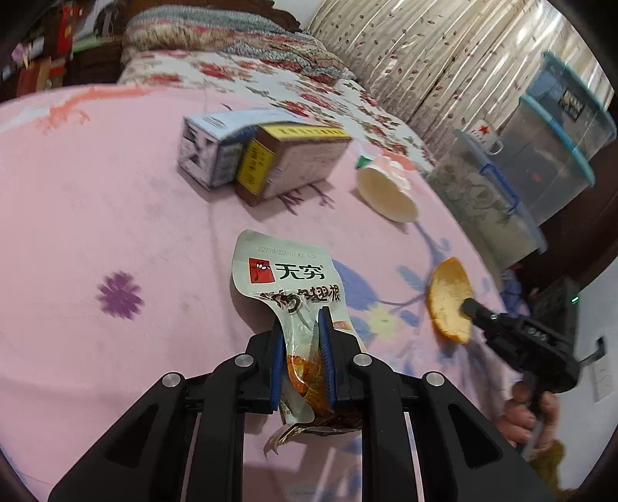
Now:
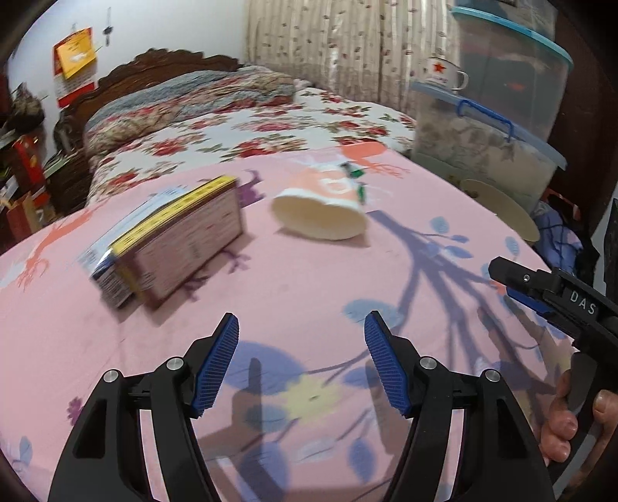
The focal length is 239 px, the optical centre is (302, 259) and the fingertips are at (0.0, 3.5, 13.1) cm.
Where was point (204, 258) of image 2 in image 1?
[302, 183]
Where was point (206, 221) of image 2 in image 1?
[325, 156]
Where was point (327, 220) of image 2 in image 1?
[391, 202]
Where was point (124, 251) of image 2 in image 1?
[285, 139]
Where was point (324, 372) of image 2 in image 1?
[390, 305]
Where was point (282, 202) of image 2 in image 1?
[371, 173]
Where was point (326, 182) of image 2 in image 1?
[397, 176]
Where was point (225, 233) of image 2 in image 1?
[320, 172]
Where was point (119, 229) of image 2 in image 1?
[248, 117]
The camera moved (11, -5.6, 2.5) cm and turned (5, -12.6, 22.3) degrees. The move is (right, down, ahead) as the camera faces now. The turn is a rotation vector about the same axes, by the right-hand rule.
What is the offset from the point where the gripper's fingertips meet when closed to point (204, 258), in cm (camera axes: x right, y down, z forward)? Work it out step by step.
Same point in image 1: (302, 183)
Lens distortion: small
Without the rotation = (302, 183) rotated by (-5, 12.6, -22.3) degrees = (329, 200)
Shift in x = 329 - 204 = 125 px
Pixels from centre = 329 - 302 = 27 px
Depth = (focal length × move right - pixels from centre × move ahead) / shift = (239 × 11 - 27 × 2.5) / 125 = (2629 - 67.5) / 125 = 2561.5 / 125 = 20.5 cm
Right of the camera ≈ -9.0 cm
Down from the camera ≈ -0.1 cm
From the fingertips = (right, down, depth) - fingertips = (-9.0, -0.1, 20.5) - (0.0, 3.5, 13.1) = (-9.0, -3.6, 7.4) cm
Between the fingers? no
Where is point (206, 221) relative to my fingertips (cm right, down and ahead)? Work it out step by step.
Same point in image 1: (325, 156)
Lens distortion: small
Without the rotation = (325, 156) rotated by (-5, 12.6, -22.3) degrees = (339, 166)
Shift in x = 339 - 206 = 133 px
Pixels from centre = 339 - 302 = 37 px
Depth = (focal length × move right - pixels from centre × move ahead) / shift = (239 × 11 - 37 × 2.5) / 133 = (2629 - 92.5) / 133 = 2536.5 / 133 = 19.1 cm
Right of the camera ≈ -8.3 cm
Down from the camera ≈ -3.3 cm
From the fingertips = (right, down, depth) - fingertips = (-8.3, -3.3, 19.1) - (0.0, 3.5, 13.1) = (-8.3, -6.8, 6.0) cm
Between the fingers? no
